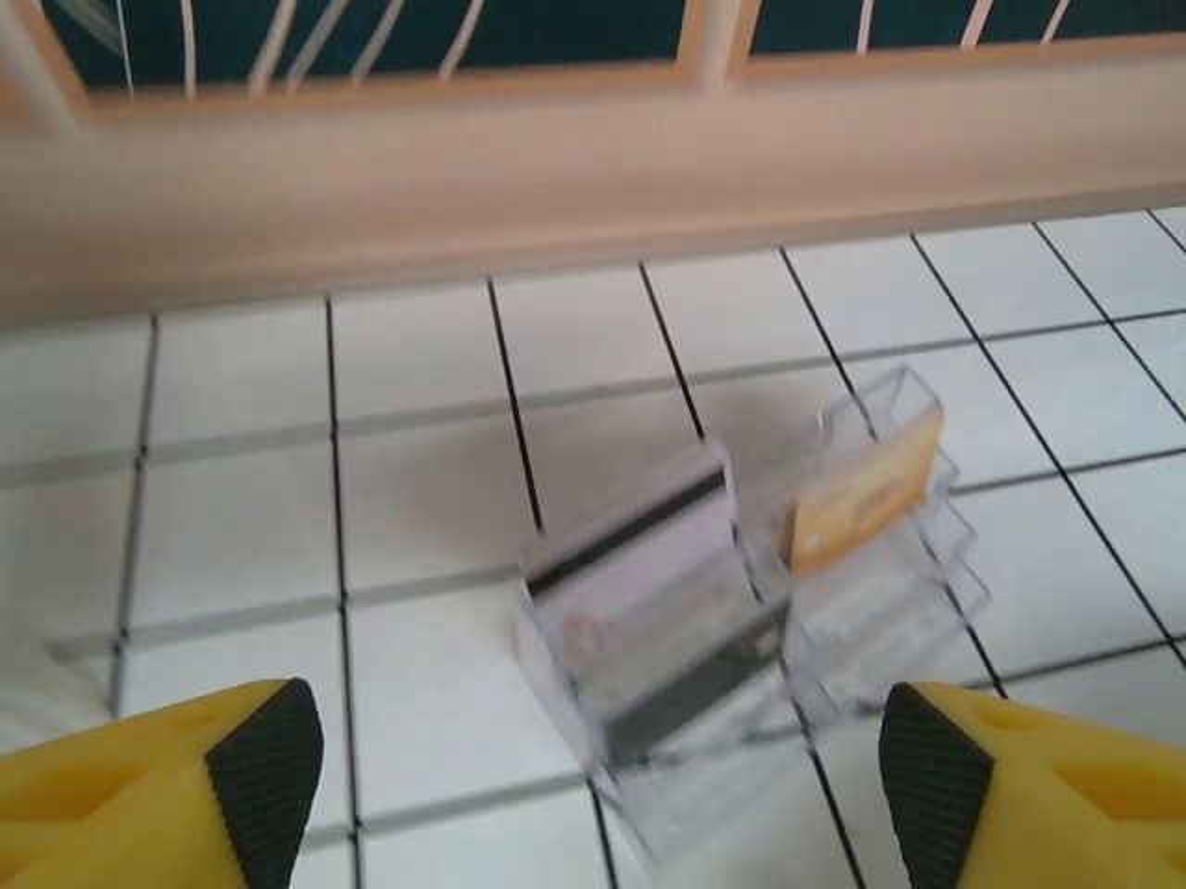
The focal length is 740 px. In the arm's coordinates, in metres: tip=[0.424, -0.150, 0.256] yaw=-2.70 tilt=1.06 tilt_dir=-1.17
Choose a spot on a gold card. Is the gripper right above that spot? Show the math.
Gold card: at (842, 510)
Spot straight below the gripper: (551, 873)
Offset right in the picture ≈ 0.114 m
Offset up in the picture ≈ 0.124 m
Picture right, in the arm's axes = (cos(yaw), sin(yaw)) = (cos(-2.70), sin(-2.70)) = (-0.904, -0.427)
Picture up, in the arm's axes = (-sin(yaw), cos(yaw)) = (0.427, -0.904)
Move = offset right · picture right + offset up · picture up = 0.114 · (-0.904, -0.427) + 0.124 · (0.427, -0.904) = (-0.050, -0.161) m
Target = tip + move = (0.424, -0.150) + (-0.050, -0.161) = (0.374, -0.311) m
Distance to move = √((-0.050)² + (-0.161)²) = 0.169 m
Lined up (within 0.02 m)? 0.169 ≥ 0.02, so no
